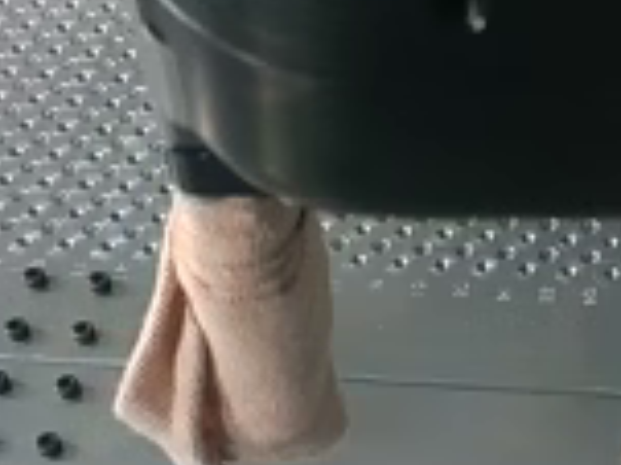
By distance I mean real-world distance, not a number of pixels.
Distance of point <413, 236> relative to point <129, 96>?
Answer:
approx. 0.181 m
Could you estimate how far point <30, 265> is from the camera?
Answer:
approx. 0.601 m
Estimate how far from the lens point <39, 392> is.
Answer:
approx. 0.549 m
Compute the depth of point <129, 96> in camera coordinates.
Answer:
approx. 0.681 m
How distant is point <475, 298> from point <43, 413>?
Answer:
approx. 0.197 m
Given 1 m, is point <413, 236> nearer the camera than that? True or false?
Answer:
true
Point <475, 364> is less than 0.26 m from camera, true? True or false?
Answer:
false
